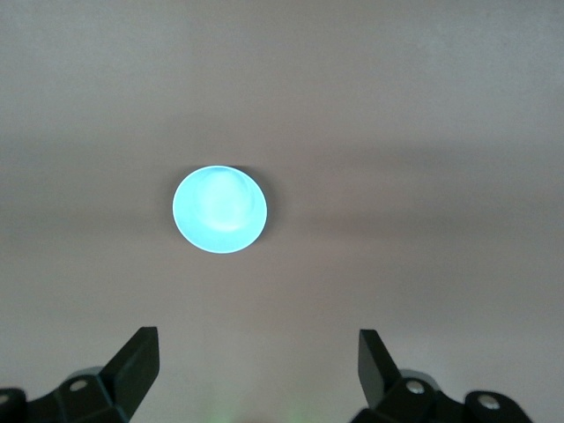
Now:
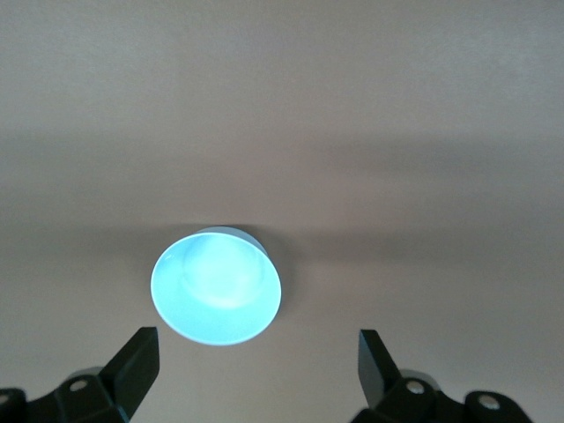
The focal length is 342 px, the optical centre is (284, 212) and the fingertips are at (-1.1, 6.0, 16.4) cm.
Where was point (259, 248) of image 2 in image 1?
[251, 181]
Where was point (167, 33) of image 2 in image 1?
[185, 24]
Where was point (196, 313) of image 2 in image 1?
[203, 233]
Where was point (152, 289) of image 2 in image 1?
[173, 210]
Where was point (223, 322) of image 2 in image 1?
[222, 240]
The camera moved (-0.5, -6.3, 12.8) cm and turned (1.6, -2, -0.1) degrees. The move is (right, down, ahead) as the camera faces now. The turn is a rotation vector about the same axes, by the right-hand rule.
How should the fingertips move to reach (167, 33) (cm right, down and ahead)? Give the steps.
Same point in image 1: (185, 24)
Lens distortion: small
Without the rotation = (185, 24) rotated by (-1.6, 2, 0.1) degrees = (199, 38)
Disparity in x = 199 - 167 = 32 px
Pixels from centre = 199 - 284 = -85 px
Depth = (focal length · move right - pixels from centre · move ahead) / disparity = (342 · (-0.5) - (-85) · 12.8) / 32 = (-171 - (-1088)) / 32 = 917 / 32 = 28.7 cm
Right of the camera ≈ -9.9 cm
Down from the camera ≈ -15.3 cm
Offset = (right, down, depth) - fingertips = (-9.9, -15.3, 28.7) - (-1.1, 6.0, 16.4) = (-8.8, -21.3, 12.3) cm
If I closed now, would that point be between the fingertips? no
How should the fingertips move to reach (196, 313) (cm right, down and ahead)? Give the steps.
Same point in image 1: (203, 233)
Lens distortion: small
Without the rotation = (203, 233) rotated by (-1.6, 2, 0.1) degrees = (215, 242)
Disparity in y = 242 - 313 = -71 px
Pixels from centre = 242 - 212 = 30 px
Depth = (focal length · move down - pixels from centre · move ahead) / disparity = (342 · (-6.3) - 30 · 12.8) / (-71) = (-2154.6 - 384) / (-71) = -2538.6 / (-71) = 35.8 cm
Right of the camera = (x - centre x) · depth / focal length = (196 - 284) · 35.8 / 342 = -9.2 cm
Down from the camera = (y - centre y) · depth / focal length = (313 - 212) · 35.8 / 342 = 10.6 cm
Offset = (right, down, depth) - fingertips = (-9.2, 10.6, 35.8) - (-1.1, 6.0, 16.4) = (-8.1, 4.6, 19.4) cm
If I closed now, would that point be between the fingertips? no
